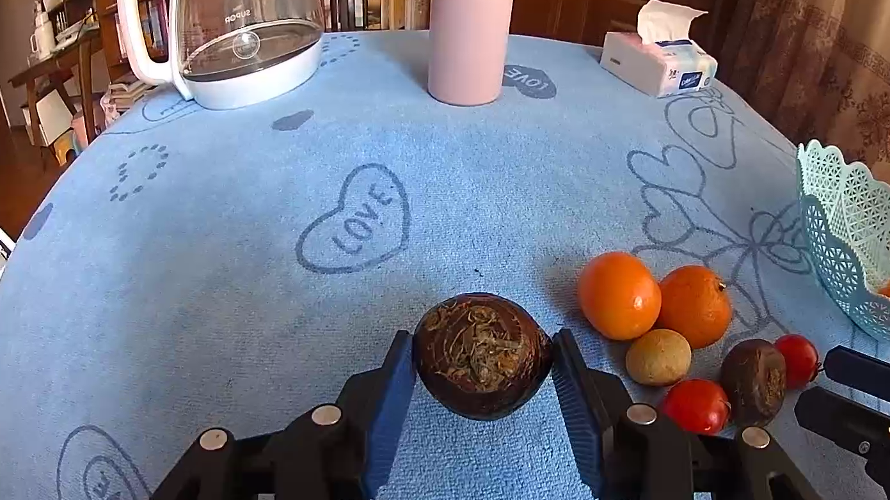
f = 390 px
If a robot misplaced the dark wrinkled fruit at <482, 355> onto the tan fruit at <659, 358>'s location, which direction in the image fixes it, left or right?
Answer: left
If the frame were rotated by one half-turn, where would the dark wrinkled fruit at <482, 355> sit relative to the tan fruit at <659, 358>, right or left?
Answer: right
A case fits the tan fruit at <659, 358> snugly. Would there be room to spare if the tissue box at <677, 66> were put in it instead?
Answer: no
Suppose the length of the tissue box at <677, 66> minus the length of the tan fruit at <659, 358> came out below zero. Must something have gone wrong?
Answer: yes
